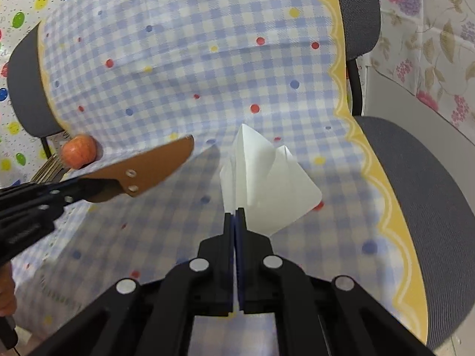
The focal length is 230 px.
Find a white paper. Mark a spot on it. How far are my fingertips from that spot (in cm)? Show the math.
Where the fingertips would meet: at (231, 226), depth ~ 12.9 cm
White paper: at (262, 178), depth ~ 13.9 cm
Ahead = object depth - fingertip depth = 13.9 - 12.9 = 1.0 cm
Right of the fingertips ~ 1.9 cm
Down from the fingertips ~ -2.7 cm
Total distance = sqrt(ahead**2 + right**2 + down**2) = sqrt(1.0**2 + 1.9**2 + (-2.7)**2) = 3.4 cm
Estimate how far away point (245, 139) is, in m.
0.14
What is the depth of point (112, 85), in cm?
34.8
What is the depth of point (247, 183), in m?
0.14
